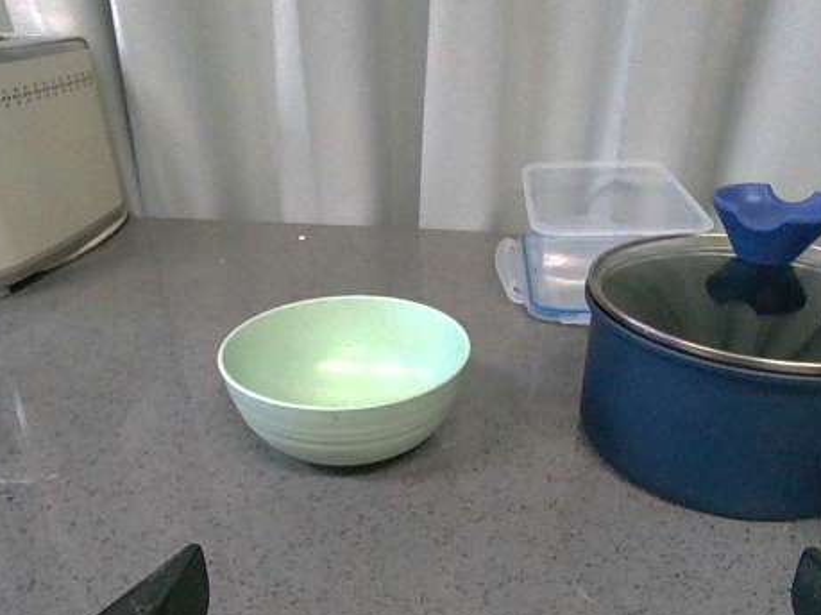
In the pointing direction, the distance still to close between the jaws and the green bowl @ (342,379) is 309 millimetres.
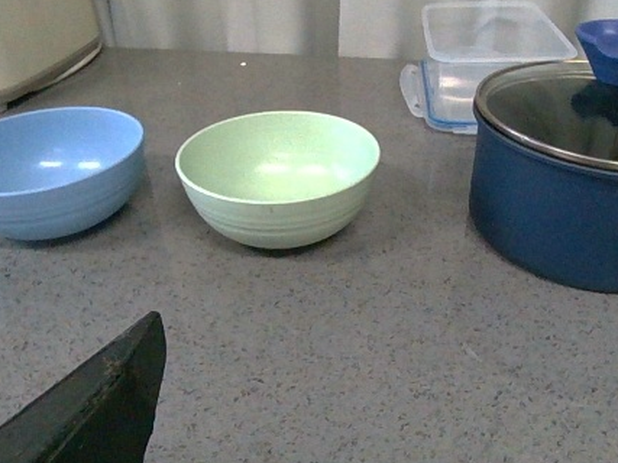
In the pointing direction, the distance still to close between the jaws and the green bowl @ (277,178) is 308 millimetres.
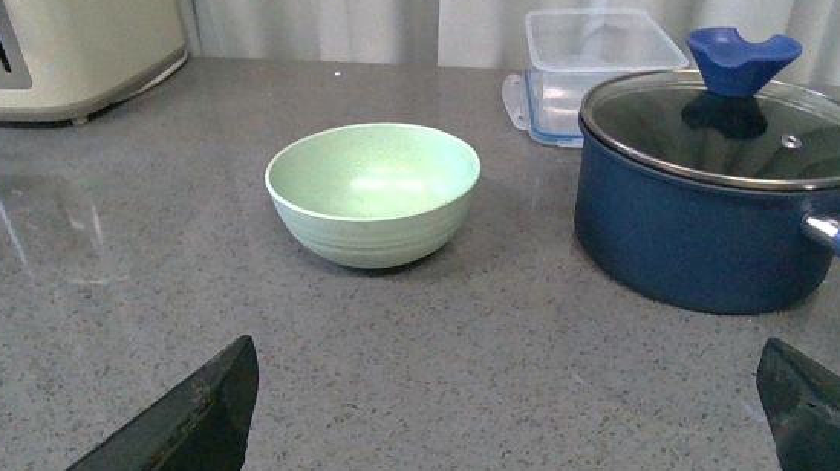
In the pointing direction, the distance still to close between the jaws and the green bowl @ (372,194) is 310 millimetres.
